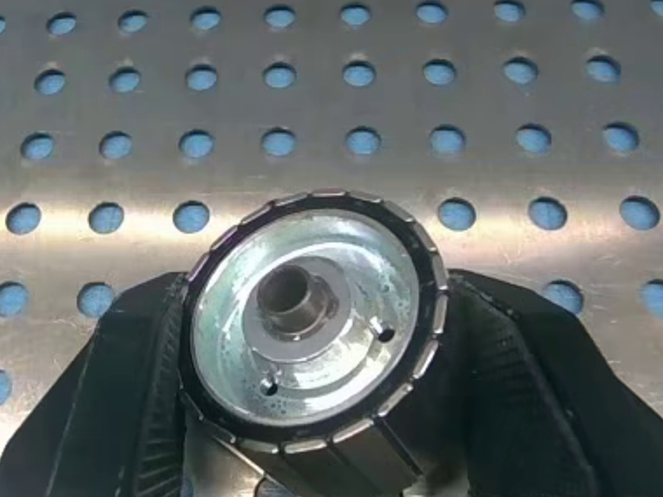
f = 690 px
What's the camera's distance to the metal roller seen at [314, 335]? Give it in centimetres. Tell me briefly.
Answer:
The metal roller seen at [314, 335] sits about 8.7 cm away.
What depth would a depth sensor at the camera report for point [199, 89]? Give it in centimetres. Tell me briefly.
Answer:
That's 13.7 cm.
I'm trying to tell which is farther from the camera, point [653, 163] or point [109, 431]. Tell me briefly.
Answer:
Point [653, 163] is farther.
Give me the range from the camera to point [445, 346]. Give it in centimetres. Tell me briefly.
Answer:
That's 8.6 cm.
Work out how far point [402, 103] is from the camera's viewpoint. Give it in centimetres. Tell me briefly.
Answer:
About 13.6 cm.
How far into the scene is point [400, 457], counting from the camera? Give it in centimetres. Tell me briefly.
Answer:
Its depth is about 8.8 cm.
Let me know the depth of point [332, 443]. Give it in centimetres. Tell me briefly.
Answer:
Estimated at 8.2 cm.
